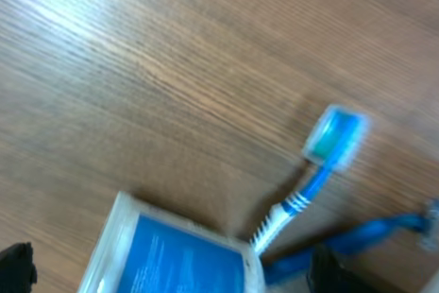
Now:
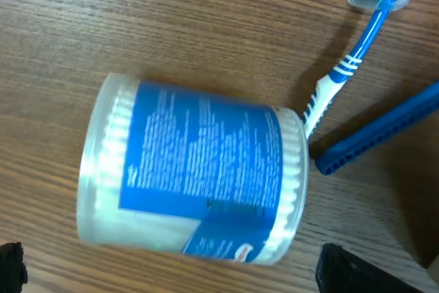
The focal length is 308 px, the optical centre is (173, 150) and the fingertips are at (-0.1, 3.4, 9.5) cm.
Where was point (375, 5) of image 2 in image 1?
[321, 163]
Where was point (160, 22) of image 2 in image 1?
[156, 132]
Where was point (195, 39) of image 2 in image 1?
[182, 152]
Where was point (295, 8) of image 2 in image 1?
[264, 148]
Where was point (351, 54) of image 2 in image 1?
[301, 193]
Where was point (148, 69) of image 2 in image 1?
[138, 167]
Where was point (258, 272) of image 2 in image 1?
out of view
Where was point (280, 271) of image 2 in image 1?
out of view
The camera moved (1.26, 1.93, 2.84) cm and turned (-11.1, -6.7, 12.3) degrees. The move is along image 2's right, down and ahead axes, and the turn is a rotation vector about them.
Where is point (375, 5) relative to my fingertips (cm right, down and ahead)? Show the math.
Same point in image 1: (321, 163)
Lens distortion: small
Without the rotation = (321, 163) rotated by (11.1, 6.7, -12.3) degrees = (364, 63)
Parallax in y = 63 − 5 = 58 px
Pixels from centre = 63 − 150 = -87 px
Depth = (focal length × move down − pixels from centre × move ahead) / parallax = (308 × 1.93 − (-87) × 2.84) / 58 = (594.44 − (-247.08)) / 58 = 841.52 / 58 = 14.5 cm
Right of the camera ≈ 9.7 cm
Down from the camera ≈ -6.9 cm
From the fingertips = (right, down, depth) − fingertips = (9.7, -6.9, 14.5) − (-0.1, 3.4, 9.5) = (9.8, -10.3, 5.0) cm
Between the fingers? no
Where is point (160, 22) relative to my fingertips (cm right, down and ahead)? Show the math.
Same point in image 1: (156, 132)
Lens distortion: small
Without the rotation = (156, 132) rotated by (11.1, 6.7, -12.3) degrees = (182, 71)
Parallax in y = 71 − 22 = 49 px
Pixels from centre = 71 − 150 = -79 px
Depth = (focal length × move down − pixels from centre × move ahead) / parallax = (308 × 1.93 − (-79) × 2.84) / 49 = (594.44 − (-224.36)) / 49 = 818.8 / 49 = 16.7 cm
Right of the camera = (x − centre x) × depth / focal length = (160 − 173) × 16.7 / 308 = -0.7 cm
Down from the camera = (y − centre y) × depth / focal length = (22 − 150) × 16.7 / 308 = -6.9 cm
From the fingertips = (right, down, depth) − fingertips = (-0.7, -6.9, 16.7) − (-0.1, 3.4, 9.5) = (-0.6, -10.3, 7.2) cm
Between the fingers? no
